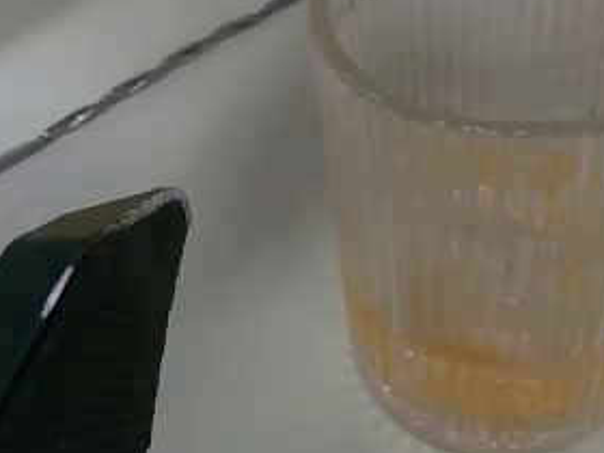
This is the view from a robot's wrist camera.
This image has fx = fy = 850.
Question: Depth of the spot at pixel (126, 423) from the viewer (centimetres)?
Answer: 8.5

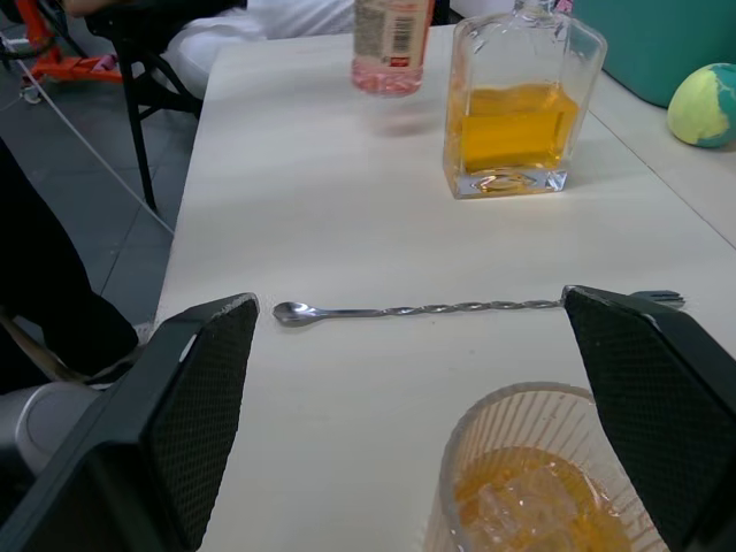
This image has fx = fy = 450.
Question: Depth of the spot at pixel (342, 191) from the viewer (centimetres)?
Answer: 35.7

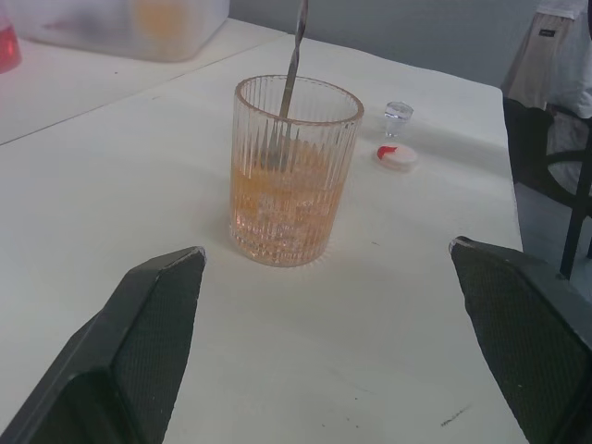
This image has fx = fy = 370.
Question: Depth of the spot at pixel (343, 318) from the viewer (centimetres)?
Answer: 19.7

